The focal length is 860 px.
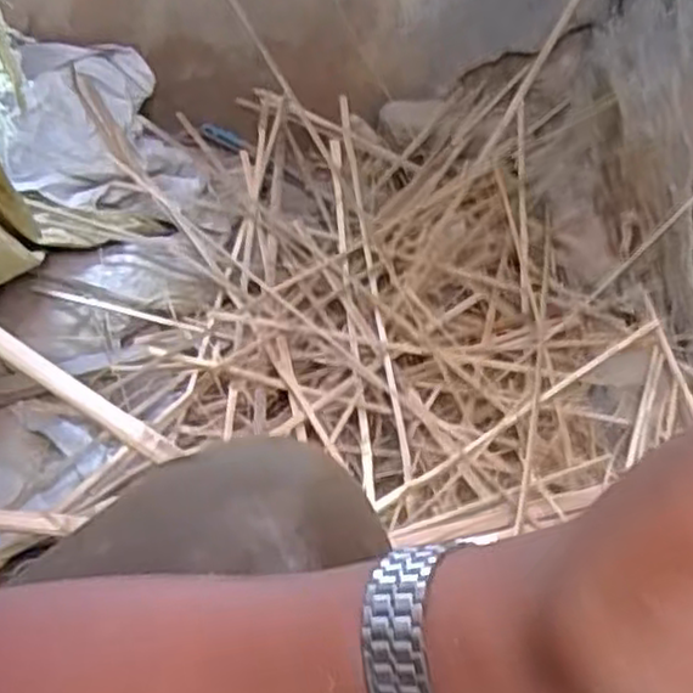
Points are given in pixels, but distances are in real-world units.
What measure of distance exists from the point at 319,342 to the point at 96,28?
0.827 meters

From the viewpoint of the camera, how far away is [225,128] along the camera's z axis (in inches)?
57.62

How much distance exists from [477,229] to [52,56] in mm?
678

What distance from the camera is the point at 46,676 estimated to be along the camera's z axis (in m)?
0.255

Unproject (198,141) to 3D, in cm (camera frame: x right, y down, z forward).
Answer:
(-24.6, -34.0, 143.6)

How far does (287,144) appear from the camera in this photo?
56.18 inches

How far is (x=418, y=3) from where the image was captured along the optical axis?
146.0 centimetres

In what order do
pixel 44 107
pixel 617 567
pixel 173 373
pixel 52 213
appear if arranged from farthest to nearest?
pixel 44 107 > pixel 52 213 > pixel 173 373 > pixel 617 567

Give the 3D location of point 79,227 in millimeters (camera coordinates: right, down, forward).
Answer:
(-338, -150, 1084)

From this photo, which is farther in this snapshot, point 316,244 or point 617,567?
point 316,244

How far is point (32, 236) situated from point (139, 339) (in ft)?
0.582

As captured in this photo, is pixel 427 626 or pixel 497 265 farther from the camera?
pixel 497 265

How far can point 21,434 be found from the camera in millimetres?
959

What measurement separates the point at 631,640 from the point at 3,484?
2.790 feet

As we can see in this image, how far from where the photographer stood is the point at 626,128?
4.936 feet

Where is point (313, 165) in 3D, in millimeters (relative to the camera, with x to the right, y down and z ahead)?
(-57, -307, 1476)

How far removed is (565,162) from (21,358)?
1171 millimetres

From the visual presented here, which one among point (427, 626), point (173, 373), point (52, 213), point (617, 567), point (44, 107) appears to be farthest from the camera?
point (44, 107)

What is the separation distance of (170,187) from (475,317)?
1.582 ft

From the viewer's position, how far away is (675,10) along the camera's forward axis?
4.391 ft

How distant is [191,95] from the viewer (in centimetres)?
142.9

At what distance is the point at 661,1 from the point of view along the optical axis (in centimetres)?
133.3

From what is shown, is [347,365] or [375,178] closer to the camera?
[347,365]
